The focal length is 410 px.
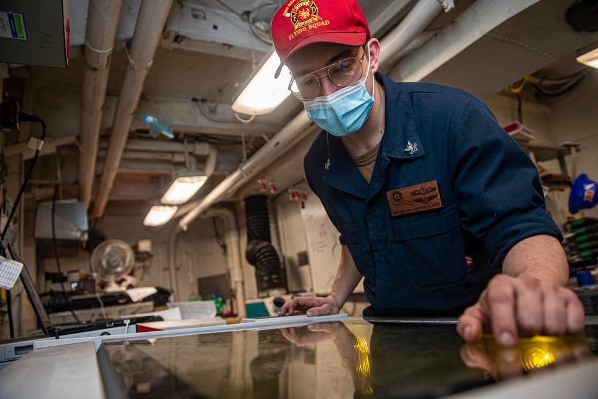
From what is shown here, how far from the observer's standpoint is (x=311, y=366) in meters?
0.55

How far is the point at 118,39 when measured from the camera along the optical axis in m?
2.46

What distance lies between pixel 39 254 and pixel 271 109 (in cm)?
453

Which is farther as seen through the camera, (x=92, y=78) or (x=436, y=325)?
(x=92, y=78)

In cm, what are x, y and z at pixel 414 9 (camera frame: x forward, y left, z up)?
(228, -65, 106)

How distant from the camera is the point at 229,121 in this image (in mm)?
4129

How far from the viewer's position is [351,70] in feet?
4.13

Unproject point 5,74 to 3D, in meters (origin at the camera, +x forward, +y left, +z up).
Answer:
(2.10, 1.52, 0.65)

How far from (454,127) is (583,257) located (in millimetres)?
3208

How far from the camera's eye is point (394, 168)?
3.82 feet

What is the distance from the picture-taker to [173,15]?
8.45ft

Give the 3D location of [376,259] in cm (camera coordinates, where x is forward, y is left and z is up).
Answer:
(118, -23, -18)

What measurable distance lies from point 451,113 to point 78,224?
4.46 meters

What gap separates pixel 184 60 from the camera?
348cm

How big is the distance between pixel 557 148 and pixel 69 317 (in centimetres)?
493

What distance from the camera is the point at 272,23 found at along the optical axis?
134 centimetres

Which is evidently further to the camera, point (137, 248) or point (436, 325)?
point (137, 248)

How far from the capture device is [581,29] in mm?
2248

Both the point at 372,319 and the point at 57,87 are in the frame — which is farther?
the point at 57,87

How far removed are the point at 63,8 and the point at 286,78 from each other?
1444mm

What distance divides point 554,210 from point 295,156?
2.75m

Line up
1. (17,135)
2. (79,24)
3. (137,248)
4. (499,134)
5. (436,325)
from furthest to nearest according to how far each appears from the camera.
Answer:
(137,248), (17,135), (79,24), (499,134), (436,325)

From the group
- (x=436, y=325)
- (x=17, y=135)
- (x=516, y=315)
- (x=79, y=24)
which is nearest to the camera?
(x=516, y=315)
